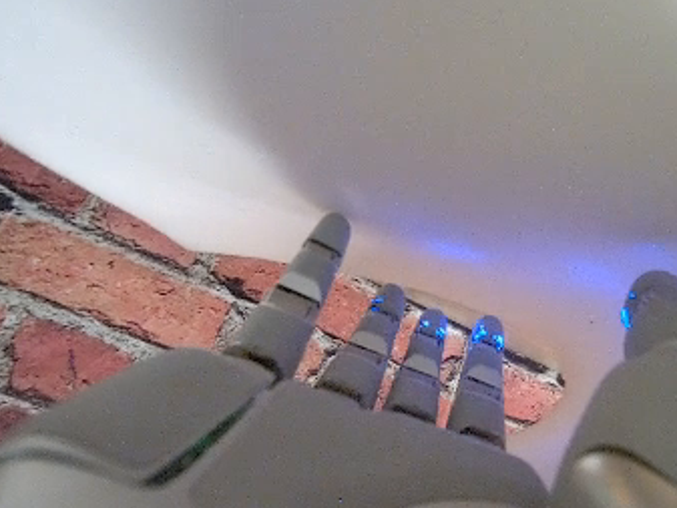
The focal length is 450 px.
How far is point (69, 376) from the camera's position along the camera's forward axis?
1.458 ft

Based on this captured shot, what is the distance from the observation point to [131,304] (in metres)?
0.46

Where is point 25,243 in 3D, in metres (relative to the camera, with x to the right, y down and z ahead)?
(-0.252, -0.003, 0.457)

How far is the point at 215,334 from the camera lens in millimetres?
468

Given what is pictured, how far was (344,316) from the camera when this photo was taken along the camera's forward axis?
487mm

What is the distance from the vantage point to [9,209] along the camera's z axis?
0.46 meters

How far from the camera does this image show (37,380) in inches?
17.36

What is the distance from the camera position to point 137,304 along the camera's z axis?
0.46 m

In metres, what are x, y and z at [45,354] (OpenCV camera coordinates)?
(-0.238, 0.083, 0.445)

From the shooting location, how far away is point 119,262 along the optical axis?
46.4 cm
